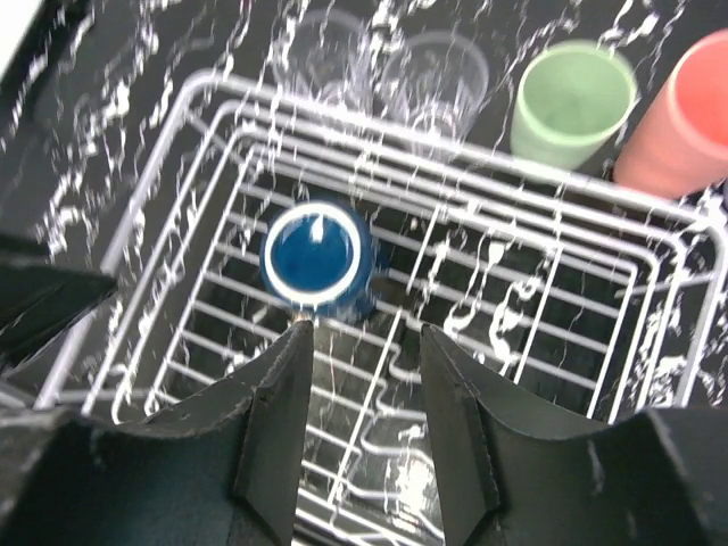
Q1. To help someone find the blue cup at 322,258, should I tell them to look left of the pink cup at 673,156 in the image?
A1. yes

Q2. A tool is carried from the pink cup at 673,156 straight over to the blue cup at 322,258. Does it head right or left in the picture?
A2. left

